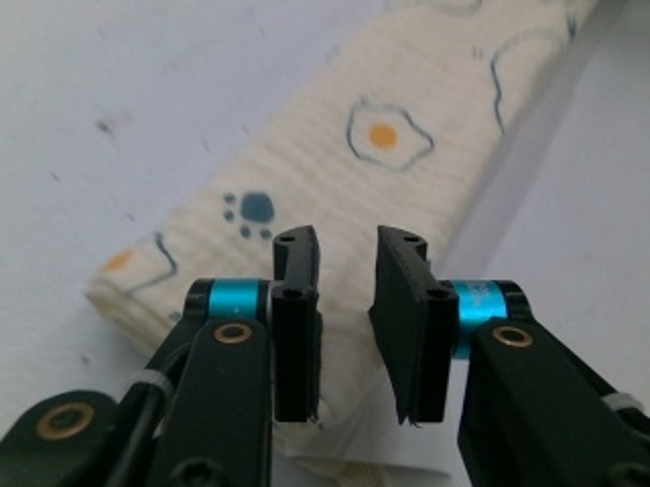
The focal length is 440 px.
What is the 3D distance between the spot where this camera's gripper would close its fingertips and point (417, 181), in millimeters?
43

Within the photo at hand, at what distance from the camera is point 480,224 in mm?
161

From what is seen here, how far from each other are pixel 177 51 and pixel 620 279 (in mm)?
195

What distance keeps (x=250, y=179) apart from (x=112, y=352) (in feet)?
0.203

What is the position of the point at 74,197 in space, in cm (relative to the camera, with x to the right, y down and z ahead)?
(-8.4, -1.5, 14.4)

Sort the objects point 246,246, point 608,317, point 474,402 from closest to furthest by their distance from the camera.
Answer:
point 474,402 < point 246,246 < point 608,317

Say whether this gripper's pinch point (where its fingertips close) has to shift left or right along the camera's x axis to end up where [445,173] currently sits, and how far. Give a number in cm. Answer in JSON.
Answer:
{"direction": "right", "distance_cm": 3.4}

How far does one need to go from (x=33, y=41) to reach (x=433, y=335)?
206 mm

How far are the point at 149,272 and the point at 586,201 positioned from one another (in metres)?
0.161

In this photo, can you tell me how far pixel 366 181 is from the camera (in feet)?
0.436

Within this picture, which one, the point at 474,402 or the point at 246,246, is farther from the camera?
the point at 246,246

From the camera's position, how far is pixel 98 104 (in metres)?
0.167

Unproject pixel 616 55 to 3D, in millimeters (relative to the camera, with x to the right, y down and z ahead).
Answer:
(147, -95, 229)

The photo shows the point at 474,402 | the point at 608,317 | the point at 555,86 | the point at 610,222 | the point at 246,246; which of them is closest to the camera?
the point at 474,402

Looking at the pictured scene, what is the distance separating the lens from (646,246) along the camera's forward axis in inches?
6.56

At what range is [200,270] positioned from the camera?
10.3 cm

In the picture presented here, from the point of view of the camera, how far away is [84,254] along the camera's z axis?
0.438 ft

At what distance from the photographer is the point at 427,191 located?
136 millimetres

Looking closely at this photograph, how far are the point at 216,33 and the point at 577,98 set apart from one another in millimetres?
168

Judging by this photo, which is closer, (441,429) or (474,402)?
(474,402)

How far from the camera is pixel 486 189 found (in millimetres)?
170

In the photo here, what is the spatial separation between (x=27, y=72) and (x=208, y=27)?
7.9 cm

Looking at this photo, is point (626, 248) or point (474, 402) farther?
point (626, 248)

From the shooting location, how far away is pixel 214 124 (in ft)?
0.556

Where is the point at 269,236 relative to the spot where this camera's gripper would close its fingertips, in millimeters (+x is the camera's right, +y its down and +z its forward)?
(-19, -9, 2)

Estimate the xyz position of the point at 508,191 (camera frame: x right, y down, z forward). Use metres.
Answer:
(0.070, -0.020, 0.171)

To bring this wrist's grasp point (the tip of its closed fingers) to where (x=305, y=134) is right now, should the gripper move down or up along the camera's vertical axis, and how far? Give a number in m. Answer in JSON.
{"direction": "up", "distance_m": 0.043}
